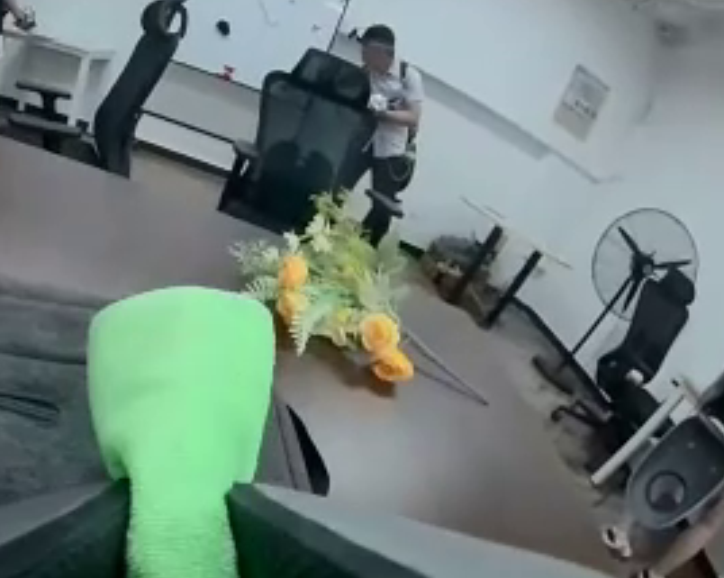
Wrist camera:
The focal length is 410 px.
1. What's the distance from my viewpoint to the spot at pixel column 244, row 39? Round it.
Around 258 cm
2. Tell me the distance from the viewpoint to the spot at pixel column 303, row 252. Round it.
Around 49 cm
3. Tell me the distance between the spot at pixel column 322, row 155 and the spot at pixel column 303, row 252. Round it.
Around 134 cm
4. How far is the spot at pixel column 74, row 317 away from the spot at pixel column 244, row 39? Round it.
Around 305 cm
5. Not the pixel distance, the real one: how far is the spot at pixel column 4, row 452 from the spot at pixel column 44, row 376? Round it.
Around 5 cm
6. What depth would a depth sensor at the camera report for the spot at pixel column 525, row 68? Round it.
Around 332 cm
7. 40 cm: is the spot at pixel column 74, row 317 farther than that from the camera?
No
